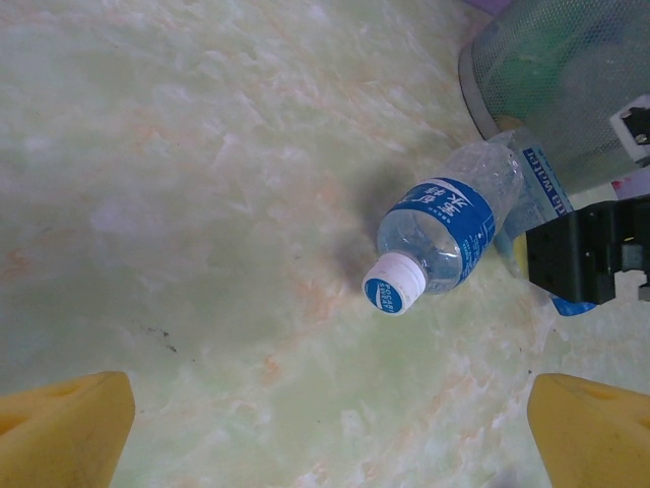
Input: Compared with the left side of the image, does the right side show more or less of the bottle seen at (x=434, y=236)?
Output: more
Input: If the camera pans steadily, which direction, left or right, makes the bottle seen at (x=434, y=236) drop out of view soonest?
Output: left
